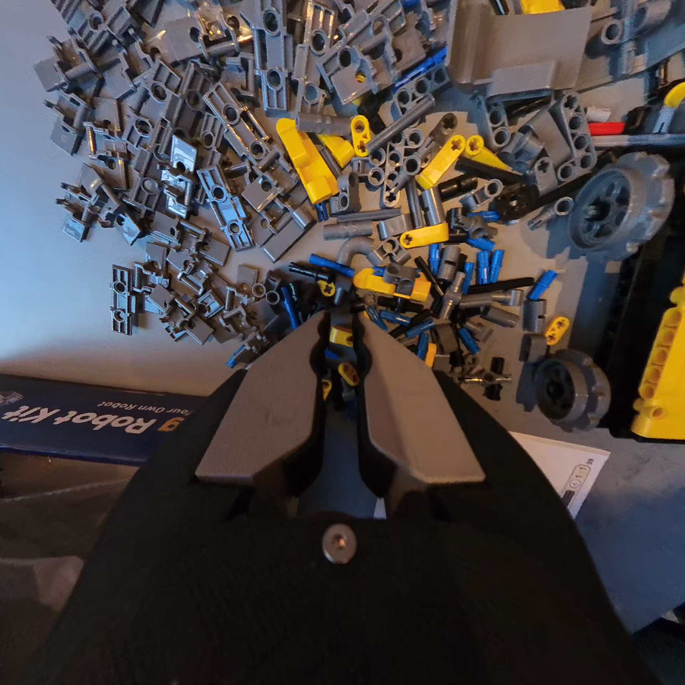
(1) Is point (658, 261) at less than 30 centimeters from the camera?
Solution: Yes
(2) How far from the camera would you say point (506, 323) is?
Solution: 14.7 centimeters
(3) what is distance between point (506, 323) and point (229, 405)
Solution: 13.6 centimeters
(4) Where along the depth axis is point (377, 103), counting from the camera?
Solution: 12.3 centimeters
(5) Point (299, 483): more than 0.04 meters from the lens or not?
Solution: Yes
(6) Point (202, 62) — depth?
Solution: 12.3 centimeters
